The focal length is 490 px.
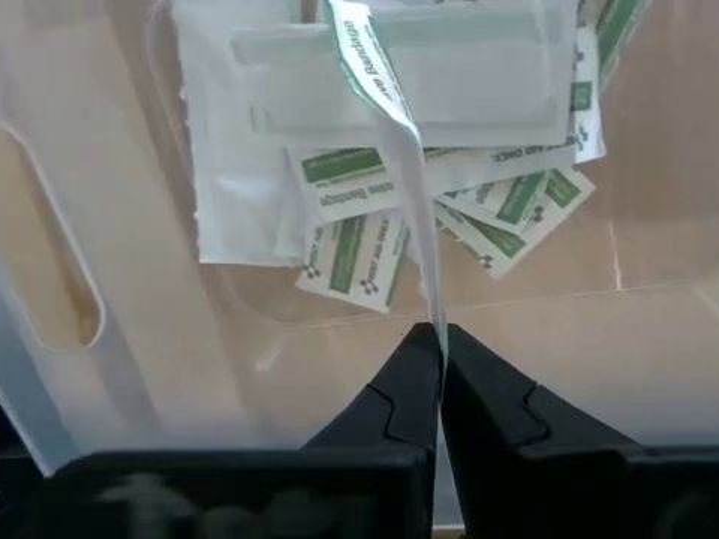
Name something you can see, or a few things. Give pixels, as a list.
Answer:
- green-and-white strip (391, 128)

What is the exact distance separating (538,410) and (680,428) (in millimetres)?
140

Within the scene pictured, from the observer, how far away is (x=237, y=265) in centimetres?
18.3

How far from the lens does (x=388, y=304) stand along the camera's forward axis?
0.551 ft

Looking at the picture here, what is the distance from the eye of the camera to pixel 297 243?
6.34 inches

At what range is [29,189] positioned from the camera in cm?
19.4

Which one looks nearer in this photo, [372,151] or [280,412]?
[372,151]

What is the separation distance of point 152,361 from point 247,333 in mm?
49

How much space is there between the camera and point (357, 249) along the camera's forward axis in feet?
0.516

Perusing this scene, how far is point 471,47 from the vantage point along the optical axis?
117mm

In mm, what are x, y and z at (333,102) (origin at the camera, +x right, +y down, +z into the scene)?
(-7, -45, 132)

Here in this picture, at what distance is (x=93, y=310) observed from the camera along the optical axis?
20.9 centimetres

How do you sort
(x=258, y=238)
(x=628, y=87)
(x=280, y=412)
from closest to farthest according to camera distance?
(x=628, y=87) → (x=258, y=238) → (x=280, y=412)

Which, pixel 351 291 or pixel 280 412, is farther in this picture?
pixel 280 412

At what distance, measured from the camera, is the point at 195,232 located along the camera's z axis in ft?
0.598

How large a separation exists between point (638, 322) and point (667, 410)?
3.8cm

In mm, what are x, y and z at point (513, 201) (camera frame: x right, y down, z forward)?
(45, -20, 138)
